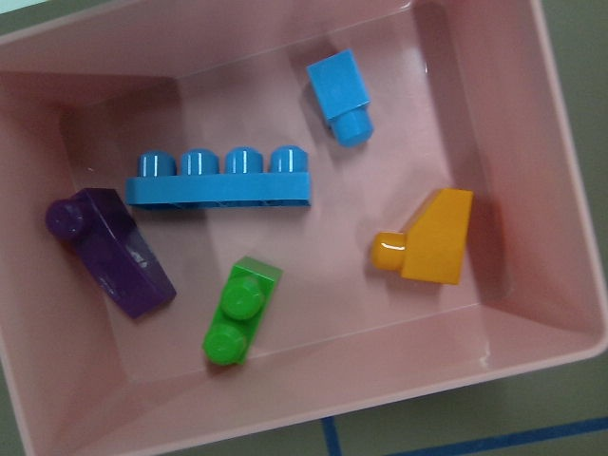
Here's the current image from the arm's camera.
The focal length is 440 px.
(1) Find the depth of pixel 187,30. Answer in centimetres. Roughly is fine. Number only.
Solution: 28
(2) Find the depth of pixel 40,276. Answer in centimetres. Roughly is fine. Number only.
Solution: 29
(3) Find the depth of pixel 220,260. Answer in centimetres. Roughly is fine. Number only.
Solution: 35
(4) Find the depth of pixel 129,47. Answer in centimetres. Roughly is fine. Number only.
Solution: 28
